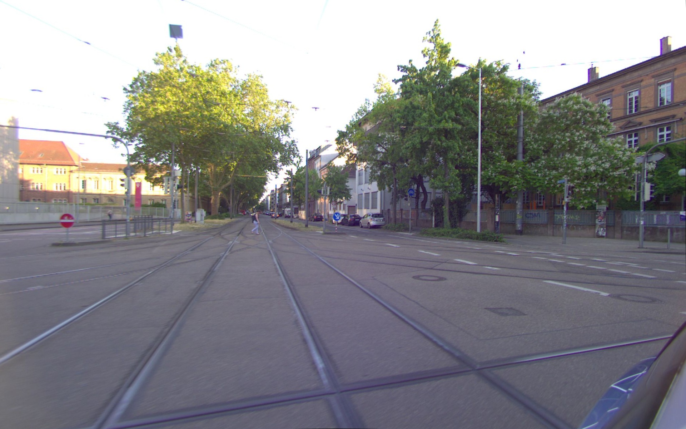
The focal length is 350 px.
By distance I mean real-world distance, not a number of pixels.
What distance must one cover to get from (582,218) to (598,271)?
16488 millimetres

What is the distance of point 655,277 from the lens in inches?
340

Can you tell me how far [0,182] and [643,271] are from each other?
7654 centimetres

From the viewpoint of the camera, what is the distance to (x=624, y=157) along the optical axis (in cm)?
2060

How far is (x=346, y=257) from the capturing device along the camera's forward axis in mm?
11838

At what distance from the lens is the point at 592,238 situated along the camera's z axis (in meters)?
20.8

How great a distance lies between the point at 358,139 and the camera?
105ft

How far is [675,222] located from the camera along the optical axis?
67.5 ft

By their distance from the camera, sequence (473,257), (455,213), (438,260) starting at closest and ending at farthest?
1. (438,260)
2. (473,257)
3. (455,213)

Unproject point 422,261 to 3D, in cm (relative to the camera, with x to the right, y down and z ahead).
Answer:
(260, 151, 1095)

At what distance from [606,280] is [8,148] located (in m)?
77.9

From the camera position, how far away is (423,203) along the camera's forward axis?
131 feet

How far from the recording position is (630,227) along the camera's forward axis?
21667 mm

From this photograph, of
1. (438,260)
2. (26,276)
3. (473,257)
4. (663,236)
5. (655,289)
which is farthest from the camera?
(663,236)

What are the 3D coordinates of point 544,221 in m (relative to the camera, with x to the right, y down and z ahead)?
(14.06, 0.71, 24.21)

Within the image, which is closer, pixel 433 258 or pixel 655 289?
pixel 655 289

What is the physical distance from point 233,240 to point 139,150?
1646 centimetres

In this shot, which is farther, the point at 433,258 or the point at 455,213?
the point at 455,213

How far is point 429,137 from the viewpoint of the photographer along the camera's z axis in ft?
72.1

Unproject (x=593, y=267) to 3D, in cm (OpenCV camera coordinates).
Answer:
(723, 156, 1004)

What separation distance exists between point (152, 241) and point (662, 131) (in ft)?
138

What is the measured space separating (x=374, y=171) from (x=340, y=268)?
1291 inches

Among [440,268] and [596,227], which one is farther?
[596,227]
